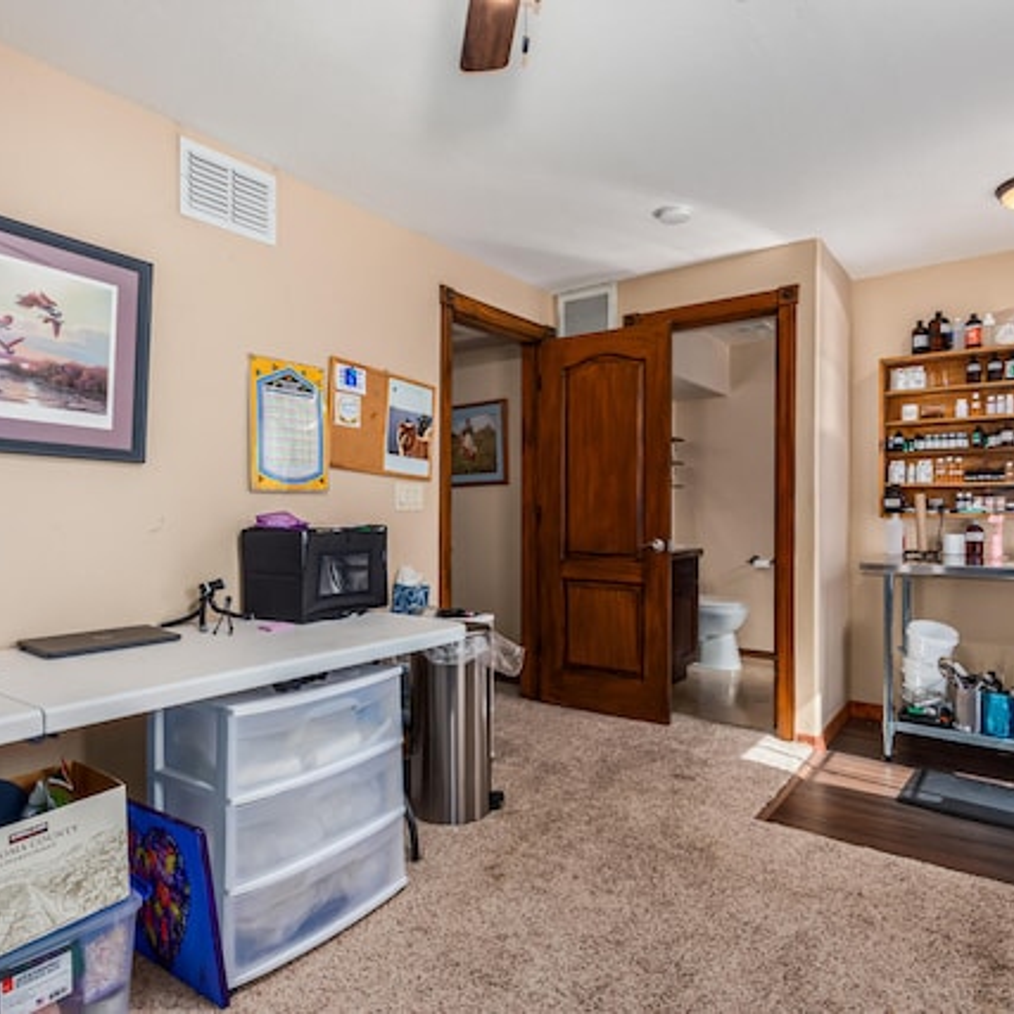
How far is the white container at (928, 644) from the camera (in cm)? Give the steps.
Edge pixels: (905, 641), (959, 641)
Real size ≈ 26.0 cm
Size in the image = 959 − 905 = 54 px
Focal length ≈ 710 px
Depth = focal length × real size / size in the image = 710 × 26.0 / 54 = 341.9 cm
